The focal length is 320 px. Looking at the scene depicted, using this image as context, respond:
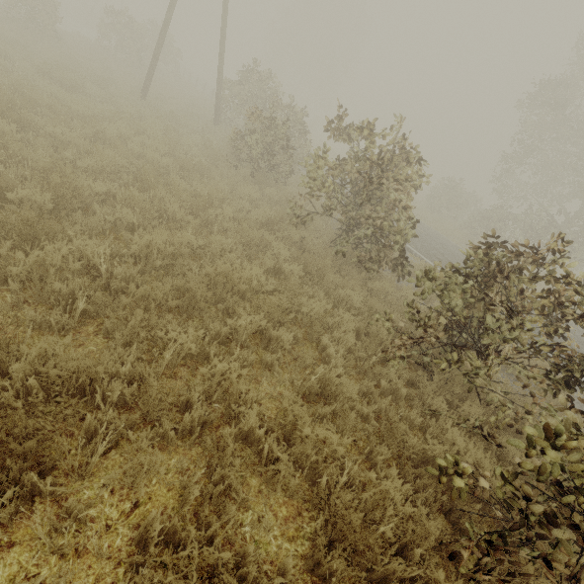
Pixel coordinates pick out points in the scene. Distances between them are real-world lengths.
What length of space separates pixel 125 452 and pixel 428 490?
3.20 meters

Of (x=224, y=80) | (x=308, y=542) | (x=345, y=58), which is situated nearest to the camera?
(x=308, y=542)

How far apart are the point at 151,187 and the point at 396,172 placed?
5430mm

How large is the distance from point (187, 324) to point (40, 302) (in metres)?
1.67

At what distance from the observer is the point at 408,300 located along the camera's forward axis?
7.78 m

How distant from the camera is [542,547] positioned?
8.85 feet

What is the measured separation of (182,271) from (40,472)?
315cm

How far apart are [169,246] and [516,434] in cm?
645

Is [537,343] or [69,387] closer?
[69,387]

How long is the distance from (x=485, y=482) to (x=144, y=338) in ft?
13.0

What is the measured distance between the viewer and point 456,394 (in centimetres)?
549

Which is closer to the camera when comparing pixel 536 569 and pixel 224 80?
pixel 536 569

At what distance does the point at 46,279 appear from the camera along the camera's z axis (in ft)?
11.9

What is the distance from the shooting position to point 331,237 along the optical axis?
31.1ft

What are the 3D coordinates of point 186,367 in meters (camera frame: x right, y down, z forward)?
(-1.28, 0.90, 3.89)

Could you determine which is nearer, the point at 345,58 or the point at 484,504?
the point at 484,504

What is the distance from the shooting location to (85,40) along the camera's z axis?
76.4 ft

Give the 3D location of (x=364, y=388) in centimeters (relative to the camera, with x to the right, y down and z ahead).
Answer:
(106, 141, 466)

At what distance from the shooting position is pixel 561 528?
2.21 m

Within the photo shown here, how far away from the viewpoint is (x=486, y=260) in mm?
4721

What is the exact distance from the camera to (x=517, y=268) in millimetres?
4487

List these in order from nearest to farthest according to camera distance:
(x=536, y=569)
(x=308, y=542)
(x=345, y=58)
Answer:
(x=308, y=542) < (x=536, y=569) < (x=345, y=58)
